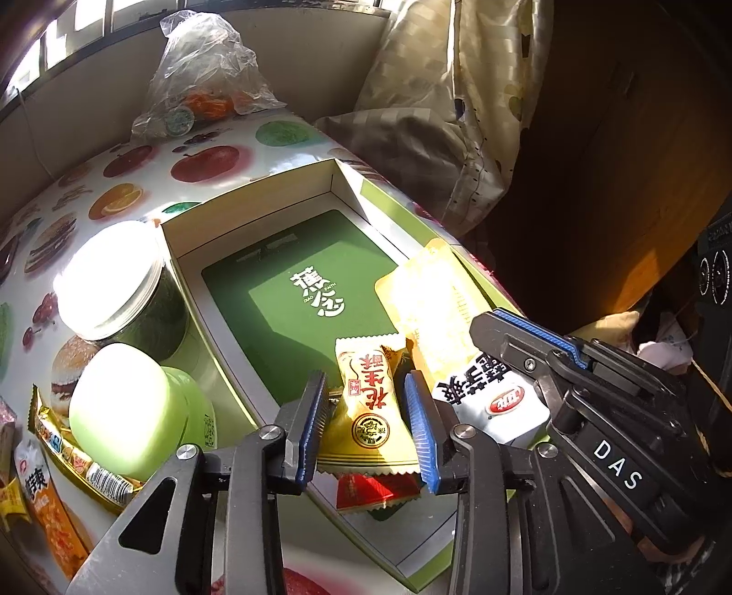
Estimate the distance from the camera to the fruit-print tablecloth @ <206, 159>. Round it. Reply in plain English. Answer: Roughly 25 cm.
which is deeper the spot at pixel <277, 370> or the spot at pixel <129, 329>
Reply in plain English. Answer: The spot at pixel <277, 370> is the farther one.
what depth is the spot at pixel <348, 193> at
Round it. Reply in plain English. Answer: Maybe 22 cm.
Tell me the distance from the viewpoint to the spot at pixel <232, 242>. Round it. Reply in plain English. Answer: I'd say 19 cm.
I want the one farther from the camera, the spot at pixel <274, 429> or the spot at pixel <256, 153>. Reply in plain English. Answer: The spot at pixel <256, 153>, by depth.
